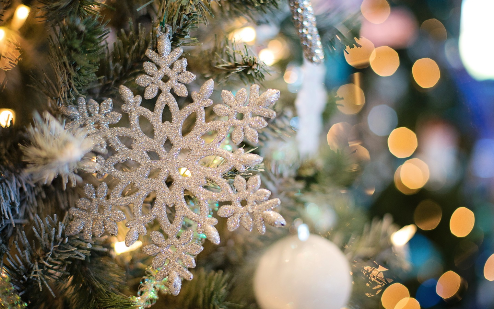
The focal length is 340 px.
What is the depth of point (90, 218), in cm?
16.0
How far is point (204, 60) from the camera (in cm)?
18.3
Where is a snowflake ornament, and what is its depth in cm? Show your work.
Location: (172, 164)
Edge pixels: (156, 277), (181, 50)
Size in the image = sqrt((181 - 156)**2 + (277 - 50)**2) = 228 px
Actual size ~ 11.0 cm
Distance from the camera = focal length * actual size / size in the image = 340 * 11.0 / 228 = 16.4 cm
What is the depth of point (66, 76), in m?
0.150
